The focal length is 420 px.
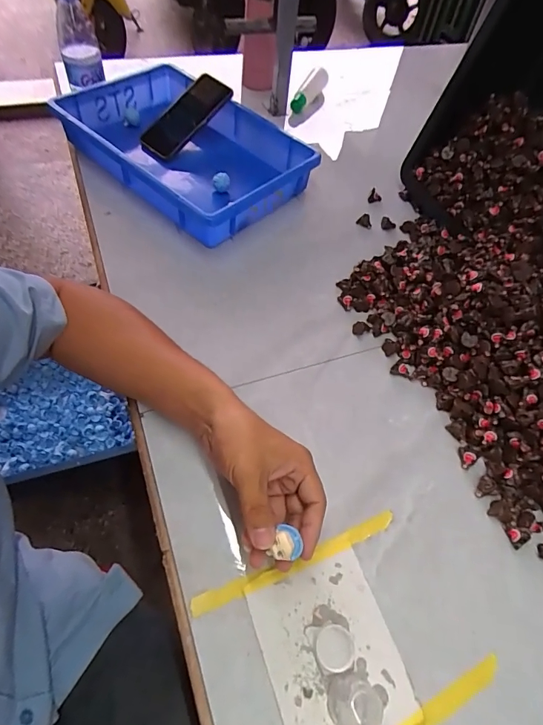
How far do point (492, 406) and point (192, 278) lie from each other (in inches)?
15.68

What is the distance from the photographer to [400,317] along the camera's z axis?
53.1 centimetres

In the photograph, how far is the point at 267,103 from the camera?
0.797 metres

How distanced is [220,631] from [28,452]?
31.61 inches

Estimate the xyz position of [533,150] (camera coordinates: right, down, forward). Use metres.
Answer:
(0.358, -0.289, 0.570)

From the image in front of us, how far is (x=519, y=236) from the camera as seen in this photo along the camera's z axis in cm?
55.2

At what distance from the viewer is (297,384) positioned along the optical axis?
48.9cm

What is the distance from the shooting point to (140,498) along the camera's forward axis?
42.44 inches

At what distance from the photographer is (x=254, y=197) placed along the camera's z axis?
576 millimetres

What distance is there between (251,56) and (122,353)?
677 millimetres

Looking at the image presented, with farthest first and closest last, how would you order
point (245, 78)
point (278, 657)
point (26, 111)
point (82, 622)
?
point (26, 111), point (245, 78), point (82, 622), point (278, 657)

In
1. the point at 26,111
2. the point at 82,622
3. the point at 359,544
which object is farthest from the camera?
the point at 26,111

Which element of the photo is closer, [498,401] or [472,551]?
[472,551]

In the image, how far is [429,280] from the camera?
542 millimetres

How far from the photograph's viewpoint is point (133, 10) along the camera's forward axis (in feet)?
7.090

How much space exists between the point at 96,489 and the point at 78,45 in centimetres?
93.1

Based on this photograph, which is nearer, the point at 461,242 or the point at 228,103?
the point at 461,242

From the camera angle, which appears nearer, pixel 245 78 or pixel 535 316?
pixel 535 316

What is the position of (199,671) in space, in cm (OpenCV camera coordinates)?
(-5.9, 25.2, 34.1)

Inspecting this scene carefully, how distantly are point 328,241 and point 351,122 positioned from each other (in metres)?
0.525

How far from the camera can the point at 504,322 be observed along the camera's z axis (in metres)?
0.482

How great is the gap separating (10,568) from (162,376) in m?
0.234

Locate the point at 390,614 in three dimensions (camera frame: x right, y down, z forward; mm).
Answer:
(106, 224, 371)
